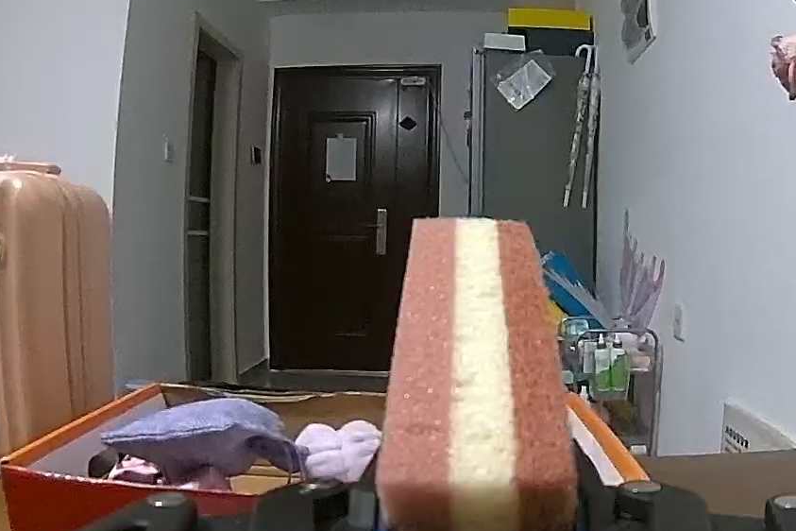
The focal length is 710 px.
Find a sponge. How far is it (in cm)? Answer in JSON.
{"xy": [476, 457], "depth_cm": 10.1}
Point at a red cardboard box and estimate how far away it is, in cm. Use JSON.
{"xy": [51, 496], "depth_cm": 29.3}
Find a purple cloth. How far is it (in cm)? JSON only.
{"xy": [224, 432], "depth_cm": 34.1}
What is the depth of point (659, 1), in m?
2.022
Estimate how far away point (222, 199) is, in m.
4.076
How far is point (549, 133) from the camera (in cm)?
307.3
